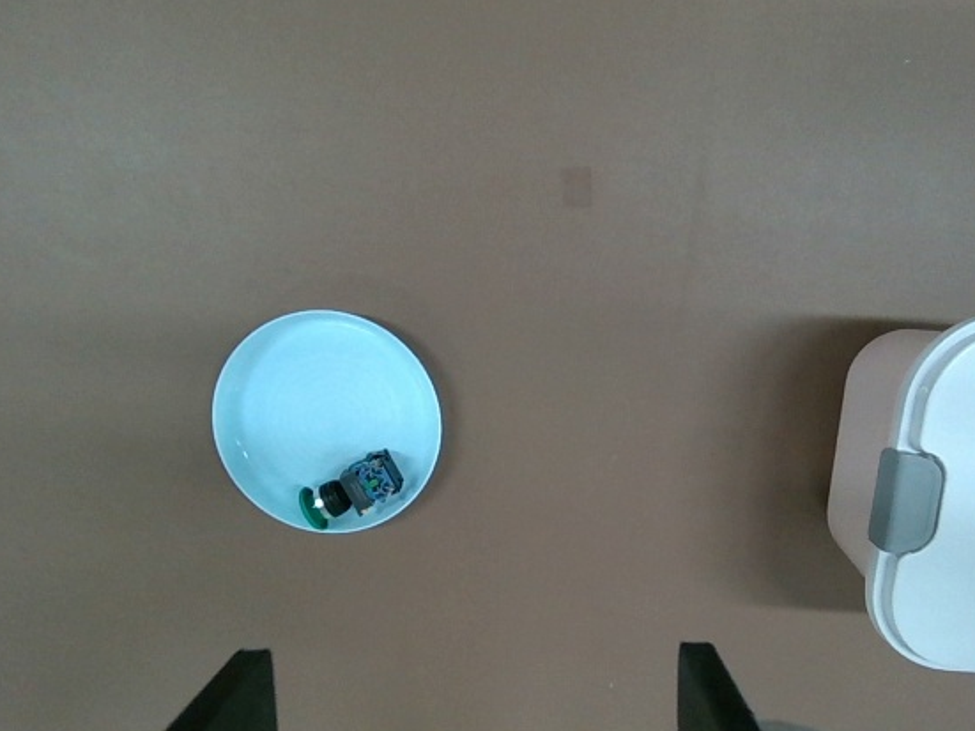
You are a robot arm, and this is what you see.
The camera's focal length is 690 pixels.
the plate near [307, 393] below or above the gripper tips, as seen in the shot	above
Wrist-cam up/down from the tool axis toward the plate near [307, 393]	up
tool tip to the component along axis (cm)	38.2
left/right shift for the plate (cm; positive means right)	-16.9
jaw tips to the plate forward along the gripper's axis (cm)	40.3
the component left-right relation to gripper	left
